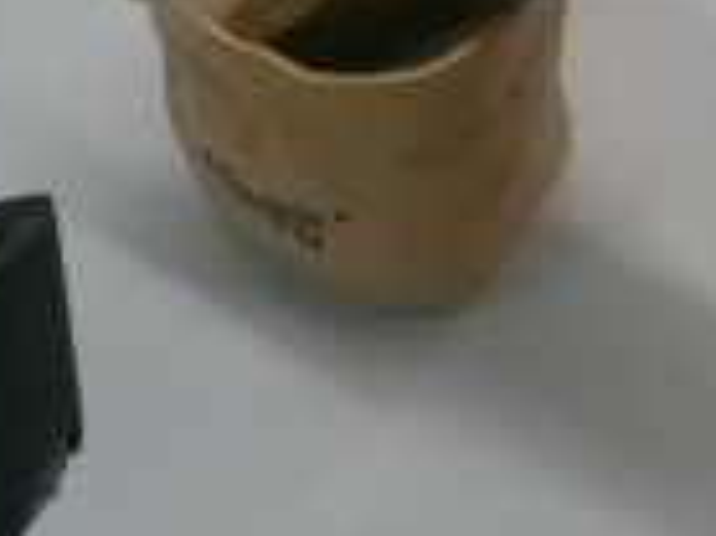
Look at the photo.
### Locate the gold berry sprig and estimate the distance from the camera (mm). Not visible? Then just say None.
None

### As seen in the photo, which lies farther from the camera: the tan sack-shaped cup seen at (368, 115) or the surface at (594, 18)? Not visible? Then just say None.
the surface at (594, 18)

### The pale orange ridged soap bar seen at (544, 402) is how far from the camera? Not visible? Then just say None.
None

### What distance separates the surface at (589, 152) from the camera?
259 mm

